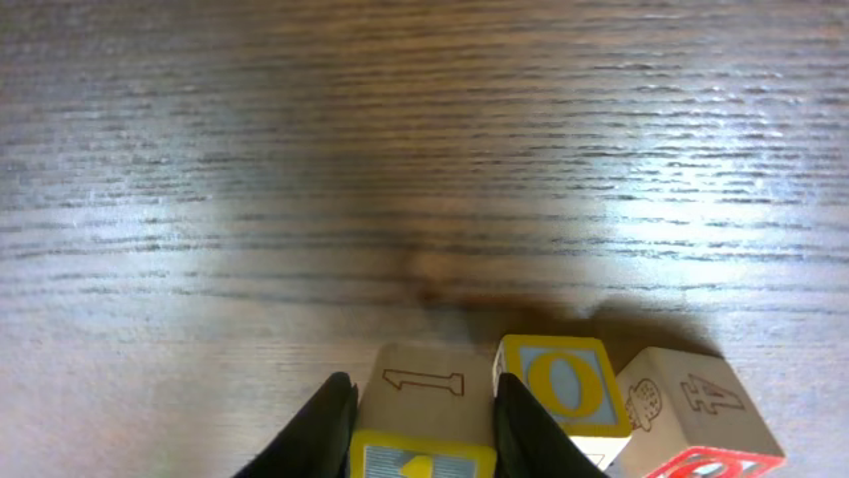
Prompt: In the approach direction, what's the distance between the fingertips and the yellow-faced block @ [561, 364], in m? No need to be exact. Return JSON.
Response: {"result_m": 0.02}

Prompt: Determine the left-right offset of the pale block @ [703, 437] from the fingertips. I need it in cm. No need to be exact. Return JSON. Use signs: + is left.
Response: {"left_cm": -7}

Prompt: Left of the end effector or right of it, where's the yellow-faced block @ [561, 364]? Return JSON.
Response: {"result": "right"}

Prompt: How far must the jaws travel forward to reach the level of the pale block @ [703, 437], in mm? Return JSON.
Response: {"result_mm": 6}

